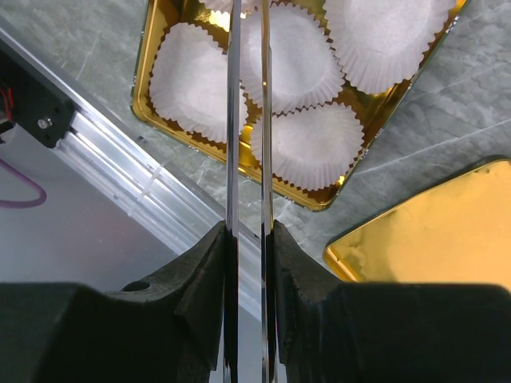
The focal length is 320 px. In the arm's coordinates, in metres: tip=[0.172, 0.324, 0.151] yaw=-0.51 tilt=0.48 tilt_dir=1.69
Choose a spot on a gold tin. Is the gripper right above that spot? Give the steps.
Gold tin: pixel (148, 64)
Going straight down, the gripper lands at: (303, 139)
Error right in the image ≈ -0.116 m
Error up in the image ≈ 0.059 m
Image right, in the arm's axes = (cos(yaw), sin(yaw)) = (cos(-0.51), sin(-0.51)) = (0.873, -0.488)
Image up, in the arm's axes = (-sin(yaw), cos(yaw)) = (0.488, 0.873)
Move = error right × image right + error up × image up = -0.116 × (0.873, -0.488) + 0.059 × (0.488, 0.873) = (-0.072, 0.108) m
New position = tip + move = (0.172, 0.324) + (-0.072, 0.108) = (0.100, 0.432) m
Distance to move = √((-0.072)² + 0.108²) = 0.130 m
Lined up (within 0.02 m)? 0.130 ≥ 0.02, so no
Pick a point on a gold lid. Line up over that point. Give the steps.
Gold lid: pixel (431, 231)
Going straight down, the gripper lands at: (303, 139)
Error right in the image ≈ 0.116 m
Error up in the image ≈ -0.076 m
Image right, in the arm's axes = (cos(yaw), sin(yaw)) = (cos(-0.51), sin(-0.51)) = (0.873, -0.488)
Image up, in the arm's axes = (-sin(yaw), cos(yaw)) = (0.488, 0.873)
Move = error right × image right + error up × image up = 0.116 × (0.873, -0.488) + (-0.076) × (0.488, 0.873) = (0.064, -0.123) m
New position = tip + move = (0.172, 0.324) + (0.064, -0.123) = (0.236, 0.201) m
Distance to move = √(0.064² + (-0.123)²) = 0.139 m
Lined up before the move (within 0.02 m)? 0.139 ≥ 0.02, so no
